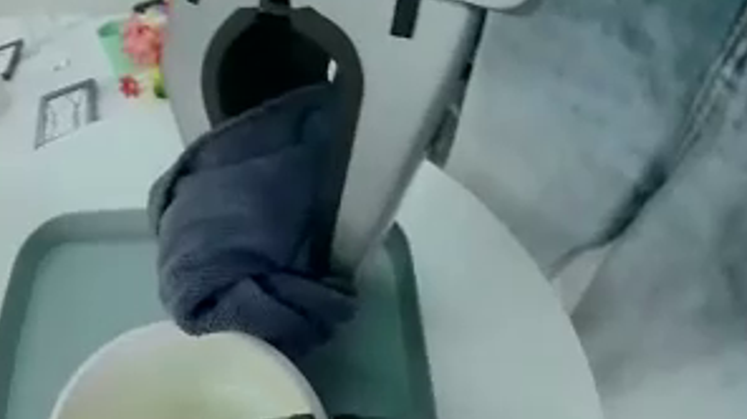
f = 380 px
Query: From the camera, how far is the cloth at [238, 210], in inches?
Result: 4.4
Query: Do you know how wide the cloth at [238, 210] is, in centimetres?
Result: 5.5
